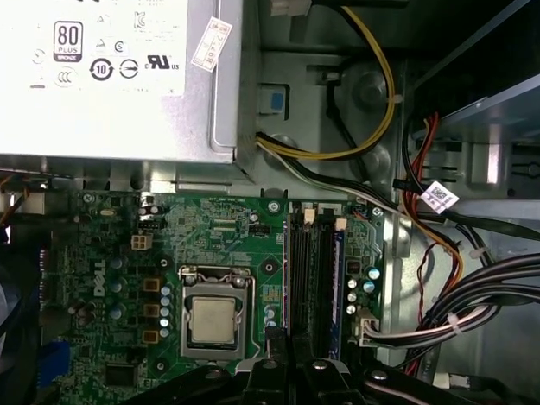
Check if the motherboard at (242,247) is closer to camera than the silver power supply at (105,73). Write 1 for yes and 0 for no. 0
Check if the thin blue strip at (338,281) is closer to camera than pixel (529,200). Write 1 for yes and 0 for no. 0
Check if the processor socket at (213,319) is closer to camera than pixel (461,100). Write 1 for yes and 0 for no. 0
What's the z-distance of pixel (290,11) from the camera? 17.5 cm.
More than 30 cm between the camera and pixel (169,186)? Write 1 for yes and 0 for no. 0
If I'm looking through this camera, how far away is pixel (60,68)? 10.1 cm.
